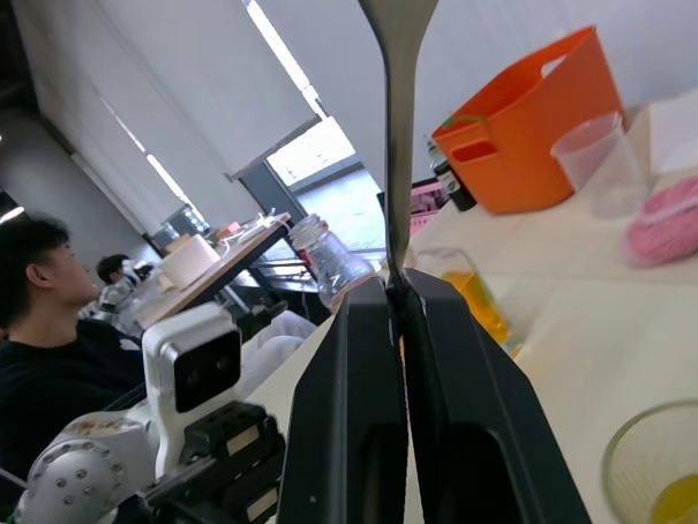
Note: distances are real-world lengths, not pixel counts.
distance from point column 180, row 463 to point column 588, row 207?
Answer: I'd say 47.2 centimetres.
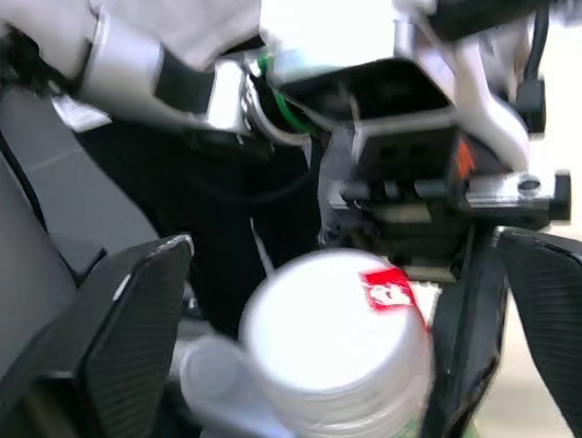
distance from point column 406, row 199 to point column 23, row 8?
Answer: I'd say 23.5 centimetres.
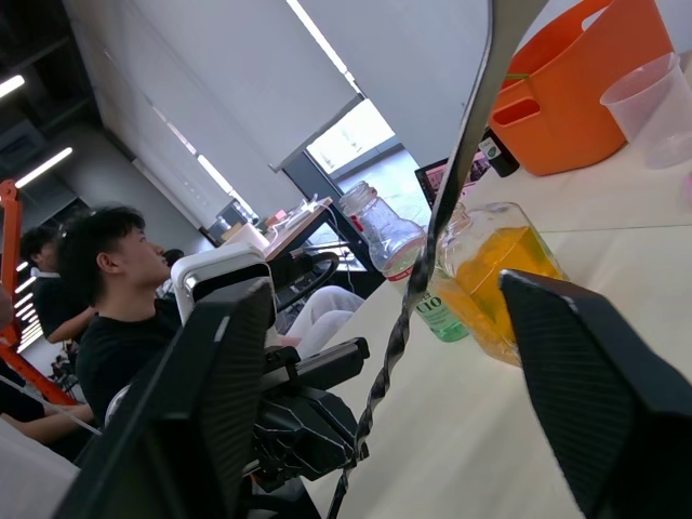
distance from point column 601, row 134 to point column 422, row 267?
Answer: I'd say 53.6 centimetres.
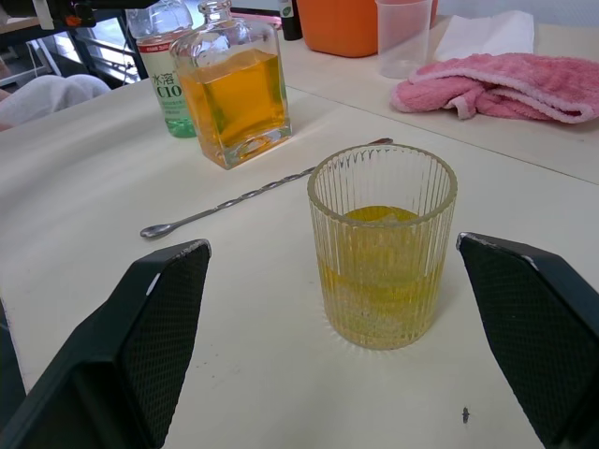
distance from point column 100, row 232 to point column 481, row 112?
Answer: I'd say 39.2 centimetres.
